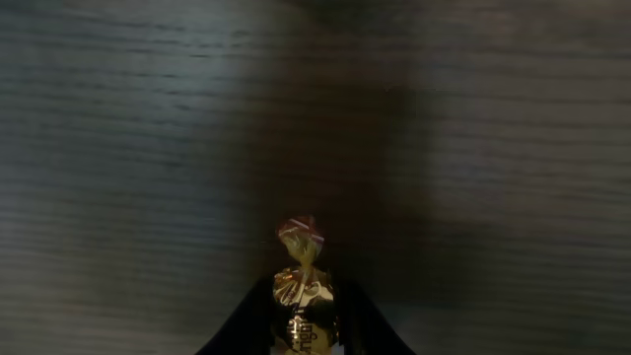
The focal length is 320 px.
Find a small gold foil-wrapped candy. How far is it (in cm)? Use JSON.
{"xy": [306, 319], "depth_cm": 8.0}
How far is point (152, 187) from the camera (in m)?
0.085
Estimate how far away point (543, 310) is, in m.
0.096
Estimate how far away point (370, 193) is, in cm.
8.5
